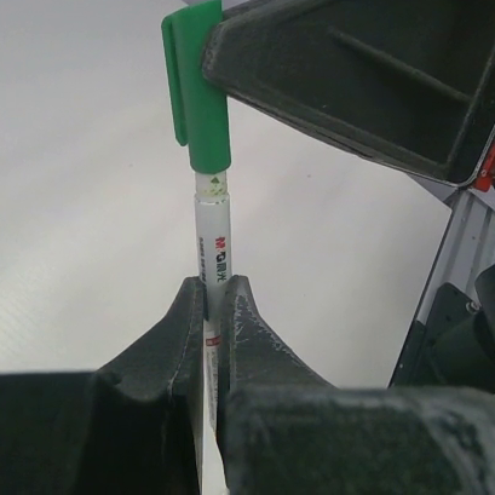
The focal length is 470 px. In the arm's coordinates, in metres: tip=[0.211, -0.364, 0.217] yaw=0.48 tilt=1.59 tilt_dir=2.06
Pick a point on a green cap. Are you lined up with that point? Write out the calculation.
Green cap: at (199, 104)
Going straight down, the gripper lands at: (218, 287)
Gap right in the image ~ -0.025 m
Gap up in the image ~ 0.015 m
Image right, in the arm's axes = (cos(yaw), sin(yaw)) = (cos(0.48), sin(0.48)) = (0.887, 0.462)
Image up, in the arm's axes = (-sin(yaw), cos(yaw)) = (-0.462, 0.887)
Move = gap right * image right + gap up * image up = -0.025 * (0.887, 0.462) + 0.015 * (-0.462, 0.887) = (-0.029, 0.002) m
Target = tip + move = (0.211, -0.364) + (-0.029, 0.002) = (0.182, -0.362) m
Length of the move = sqrt((-0.029)**2 + 0.002**2) = 0.029 m
Lined up (within 0.02 m)? 0.029 >= 0.02, so no
